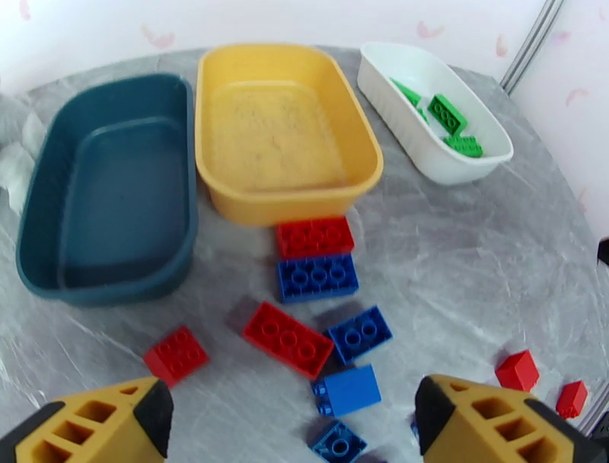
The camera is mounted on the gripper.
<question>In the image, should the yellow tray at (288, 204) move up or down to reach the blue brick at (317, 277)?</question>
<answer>down</answer>
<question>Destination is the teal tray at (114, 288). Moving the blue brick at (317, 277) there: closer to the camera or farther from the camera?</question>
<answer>closer</answer>
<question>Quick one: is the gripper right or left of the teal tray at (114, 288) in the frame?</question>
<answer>right</answer>
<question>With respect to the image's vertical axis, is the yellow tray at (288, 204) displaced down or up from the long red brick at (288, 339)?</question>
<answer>up</answer>
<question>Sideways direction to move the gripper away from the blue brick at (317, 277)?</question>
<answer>left</answer>
